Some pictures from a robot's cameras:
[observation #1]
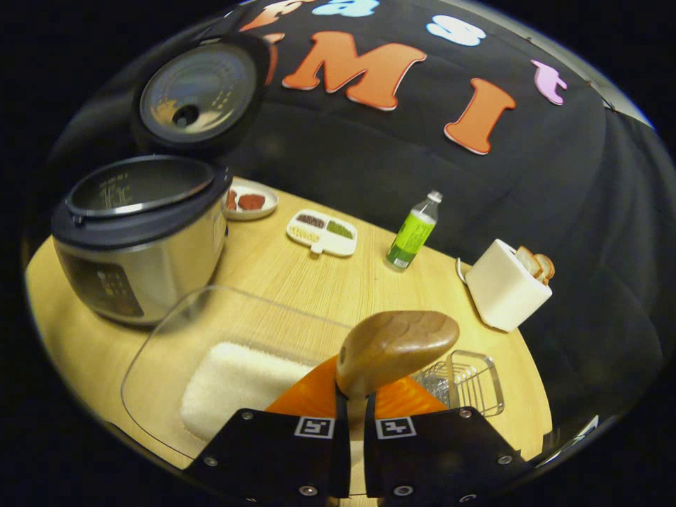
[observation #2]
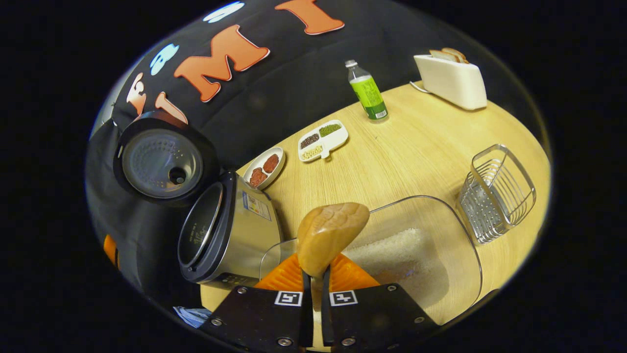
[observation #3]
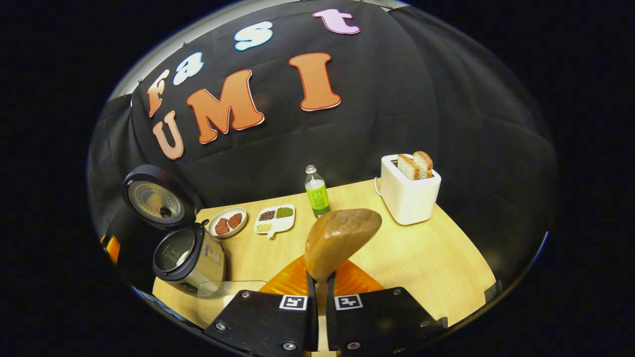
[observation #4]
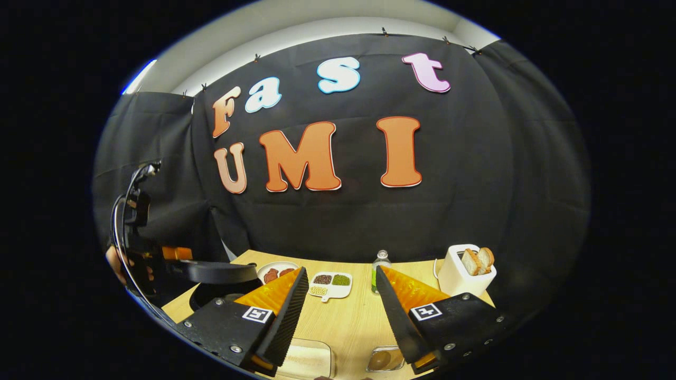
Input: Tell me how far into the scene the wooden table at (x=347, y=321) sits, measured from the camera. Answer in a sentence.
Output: Measured from the camera, the wooden table at (x=347, y=321) is 35.3 centimeters away.
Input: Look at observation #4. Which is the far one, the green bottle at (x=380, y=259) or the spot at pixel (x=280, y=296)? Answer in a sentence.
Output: For the green bottle at (x=380, y=259) versus the spot at pixel (x=280, y=296), the deeper object is the green bottle at (x=380, y=259).
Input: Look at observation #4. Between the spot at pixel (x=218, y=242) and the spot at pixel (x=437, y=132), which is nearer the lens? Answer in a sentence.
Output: Of the spot at pixel (x=437, y=132) and the spot at pixel (x=218, y=242), the one in front from the camera's view is the spot at pixel (x=437, y=132).
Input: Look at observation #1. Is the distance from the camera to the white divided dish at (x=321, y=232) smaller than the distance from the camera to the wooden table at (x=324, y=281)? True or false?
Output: False.
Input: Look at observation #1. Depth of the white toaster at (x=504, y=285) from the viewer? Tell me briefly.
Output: The white toaster at (x=504, y=285) sits 37.1 centimeters from the camera.
